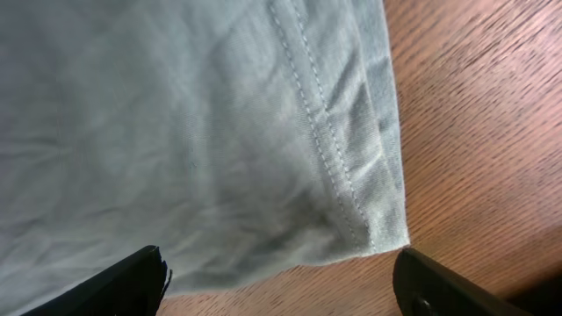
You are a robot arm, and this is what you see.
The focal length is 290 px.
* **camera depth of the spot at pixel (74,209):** 116 millimetres
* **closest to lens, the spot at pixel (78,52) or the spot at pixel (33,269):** the spot at pixel (78,52)
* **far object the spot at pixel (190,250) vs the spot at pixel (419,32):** the spot at pixel (190,250)
